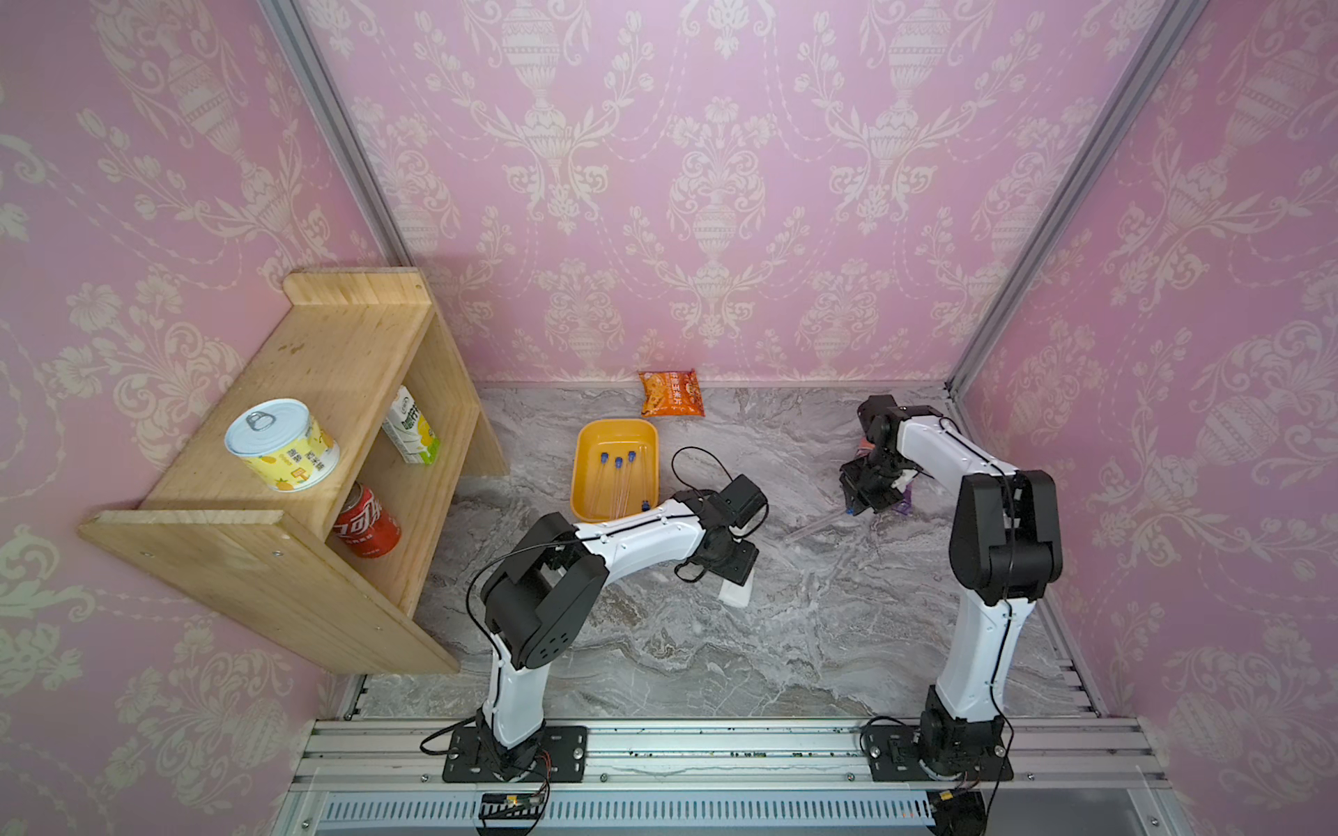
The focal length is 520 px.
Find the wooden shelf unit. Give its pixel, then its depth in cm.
(310, 504), 53.1 cm
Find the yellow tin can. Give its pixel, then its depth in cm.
(309, 455), 52.7 cm
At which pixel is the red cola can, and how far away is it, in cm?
(362, 524), 66.2 cm
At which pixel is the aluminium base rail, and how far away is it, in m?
(815, 769), 0.744 m
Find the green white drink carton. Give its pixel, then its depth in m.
(417, 444), 0.786 m
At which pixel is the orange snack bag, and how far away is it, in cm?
(677, 392), 116.6 cm
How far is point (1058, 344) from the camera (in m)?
0.947
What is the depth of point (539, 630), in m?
0.485
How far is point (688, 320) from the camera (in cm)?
111.9
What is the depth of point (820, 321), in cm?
112.2
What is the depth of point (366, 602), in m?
0.598
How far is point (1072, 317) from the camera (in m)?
0.921
